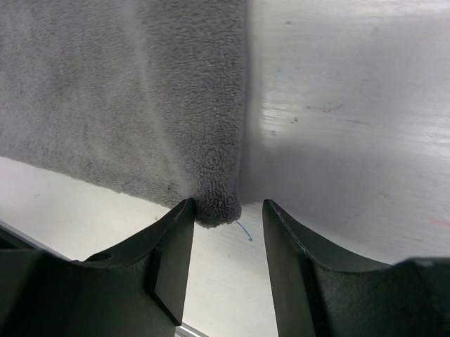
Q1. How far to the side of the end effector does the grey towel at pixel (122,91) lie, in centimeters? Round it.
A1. 7cm to the left, approximately.

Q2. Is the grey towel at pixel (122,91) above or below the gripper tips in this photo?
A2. The grey towel at pixel (122,91) appears above the gripper tips in the photo.

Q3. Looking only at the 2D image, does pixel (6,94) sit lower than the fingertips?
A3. No.

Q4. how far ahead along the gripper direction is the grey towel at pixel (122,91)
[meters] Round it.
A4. Around 0.07m to go.

